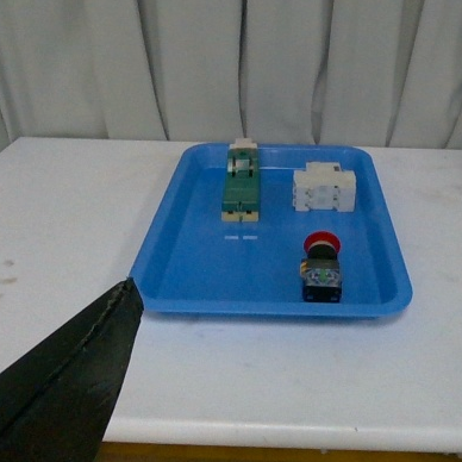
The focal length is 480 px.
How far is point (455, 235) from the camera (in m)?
0.560
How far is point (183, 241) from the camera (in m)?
0.538
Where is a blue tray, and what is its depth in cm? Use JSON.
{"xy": [199, 264], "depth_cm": 50.4}
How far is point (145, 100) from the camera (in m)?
0.708
